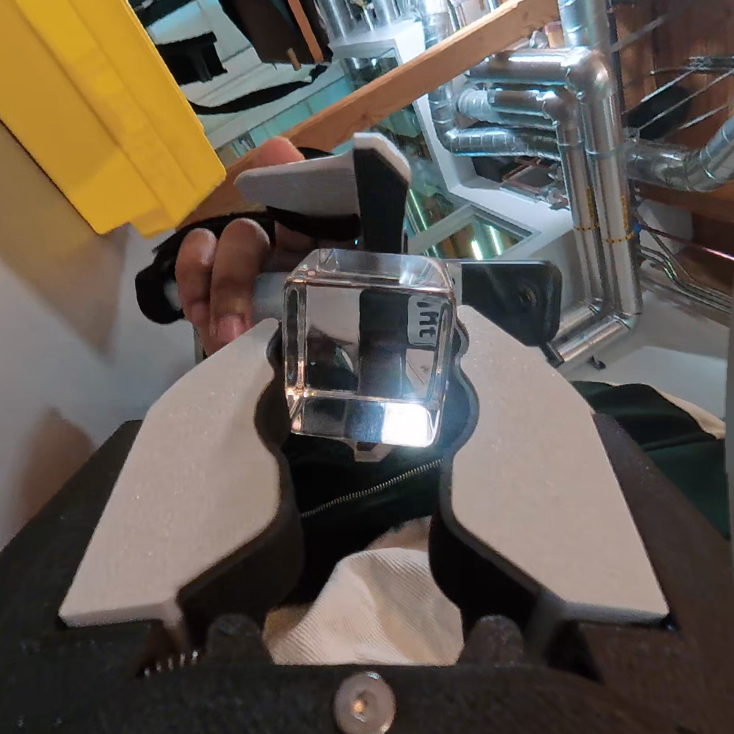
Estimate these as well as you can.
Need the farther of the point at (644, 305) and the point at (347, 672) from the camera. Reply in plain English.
The point at (644, 305) is the more distant one.
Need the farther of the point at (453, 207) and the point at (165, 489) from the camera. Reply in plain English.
The point at (453, 207) is the more distant one.
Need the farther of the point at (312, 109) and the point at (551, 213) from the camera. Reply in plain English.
The point at (312, 109) is the more distant one.
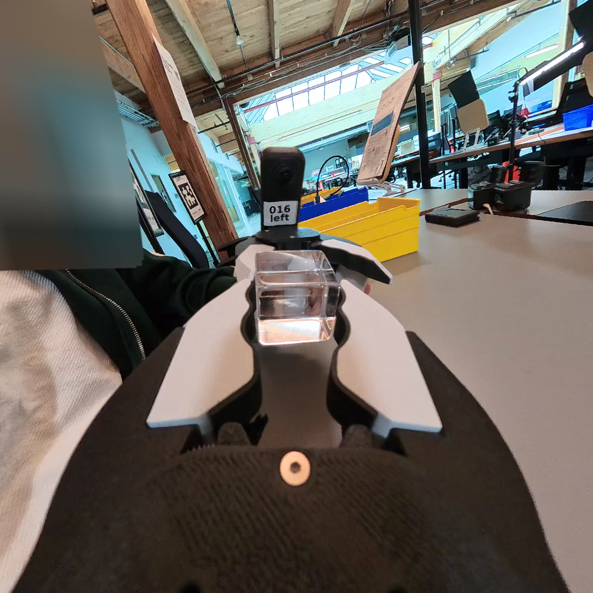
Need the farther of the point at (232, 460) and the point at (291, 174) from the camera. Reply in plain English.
The point at (291, 174) is the more distant one.
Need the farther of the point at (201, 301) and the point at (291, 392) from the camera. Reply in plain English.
The point at (201, 301) is the more distant one.
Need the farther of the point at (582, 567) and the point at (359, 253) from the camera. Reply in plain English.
The point at (359, 253) is the more distant one.
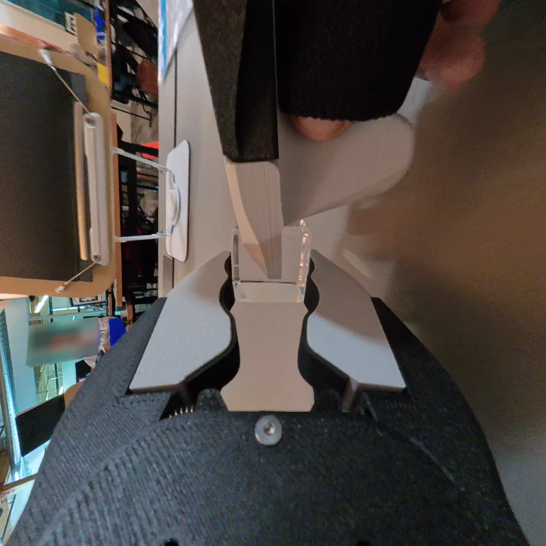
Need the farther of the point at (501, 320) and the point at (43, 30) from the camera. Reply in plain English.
The point at (43, 30) is the more distant one.
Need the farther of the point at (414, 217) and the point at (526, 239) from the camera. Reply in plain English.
The point at (414, 217) is the more distant one.
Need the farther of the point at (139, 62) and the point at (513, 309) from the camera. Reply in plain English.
The point at (139, 62) is the more distant one.
